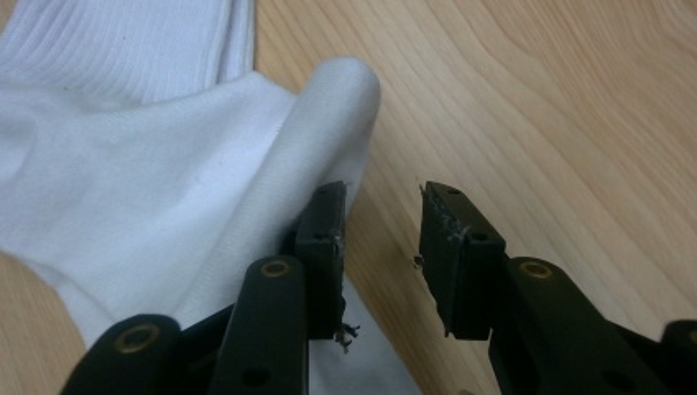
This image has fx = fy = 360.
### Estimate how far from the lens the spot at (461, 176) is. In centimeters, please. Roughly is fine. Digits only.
12

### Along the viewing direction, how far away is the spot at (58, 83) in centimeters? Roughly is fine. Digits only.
13

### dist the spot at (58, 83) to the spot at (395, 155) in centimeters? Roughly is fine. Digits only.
13

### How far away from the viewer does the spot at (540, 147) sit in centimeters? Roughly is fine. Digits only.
13

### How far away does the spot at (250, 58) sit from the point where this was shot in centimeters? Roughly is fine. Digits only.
13

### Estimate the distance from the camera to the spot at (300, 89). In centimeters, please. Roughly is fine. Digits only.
13

